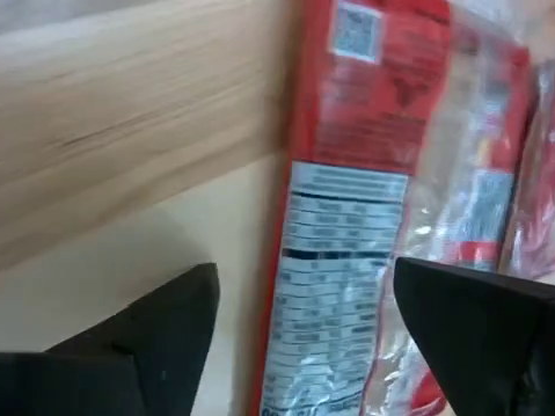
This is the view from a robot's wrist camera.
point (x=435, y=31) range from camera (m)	0.109
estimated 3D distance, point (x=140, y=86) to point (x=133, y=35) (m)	0.010
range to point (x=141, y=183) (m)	0.083
